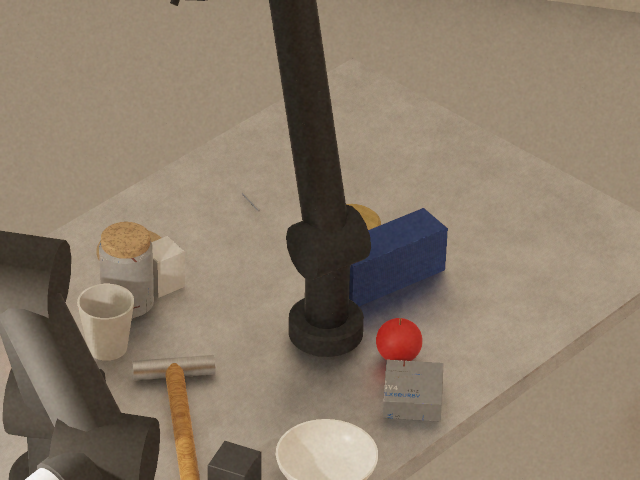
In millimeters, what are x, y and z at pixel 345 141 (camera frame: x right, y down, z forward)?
(39, -150, 3909)

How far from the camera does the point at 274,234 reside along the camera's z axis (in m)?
3.722

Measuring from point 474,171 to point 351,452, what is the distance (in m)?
0.666

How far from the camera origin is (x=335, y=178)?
11.117ft

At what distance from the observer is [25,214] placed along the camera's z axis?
517.4cm

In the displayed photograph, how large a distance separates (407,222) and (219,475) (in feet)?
1.802

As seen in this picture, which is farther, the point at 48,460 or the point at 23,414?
the point at 23,414

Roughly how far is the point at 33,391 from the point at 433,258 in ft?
2.493

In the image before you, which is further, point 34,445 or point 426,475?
point 426,475

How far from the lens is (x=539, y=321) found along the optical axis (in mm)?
3578

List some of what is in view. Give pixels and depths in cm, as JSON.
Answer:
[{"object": "box", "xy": [413, 390], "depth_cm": 341.0}, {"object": "block", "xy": [167, 266], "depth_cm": 357.7}]

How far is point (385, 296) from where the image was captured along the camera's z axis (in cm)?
361.5

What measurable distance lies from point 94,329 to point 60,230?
30.8 centimetres

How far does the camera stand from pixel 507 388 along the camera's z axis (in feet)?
11.366

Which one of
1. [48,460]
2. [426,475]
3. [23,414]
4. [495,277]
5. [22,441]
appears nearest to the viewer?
[48,460]

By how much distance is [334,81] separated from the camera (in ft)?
13.245

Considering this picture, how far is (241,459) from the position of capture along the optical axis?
3265 millimetres

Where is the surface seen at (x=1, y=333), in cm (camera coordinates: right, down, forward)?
(-37.0, 10.9, 298.7)
